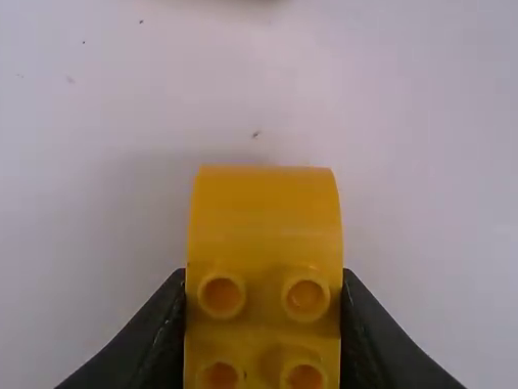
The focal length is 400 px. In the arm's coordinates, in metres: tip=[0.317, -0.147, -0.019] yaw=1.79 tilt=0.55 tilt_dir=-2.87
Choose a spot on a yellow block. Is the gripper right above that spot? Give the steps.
Yellow block: pixel (264, 227)
Where the gripper would land: (259, 292)
Offset right in the picture ~ 0.002 m
Offset up in the picture ~ 0.016 m
Picture right, in the arm's axes = (cos(yaw), sin(yaw)) = (cos(1.79), sin(1.79)) = (-0.217, 0.976)
Picture up, in the arm's axes = (-sin(yaw), cos(yaw)) = (-0.976, -0.217)
Move = offset right * picture right + offset up * picture up = 0.002 * (-0.217, 0.976) + 0.016 * (-0.976, -0.217) = (-0.016, -0.002) m
Goal = tip + move = (0.317, -0.147) + (-0.016, -0.002) = (0.301, -0.149) m
Length of the move = sqrt((-0.016)**2 + (-0.002)**2) = 0.016 m
Lined up (within 0.02 m)? 0.016 < 0.02, so yes
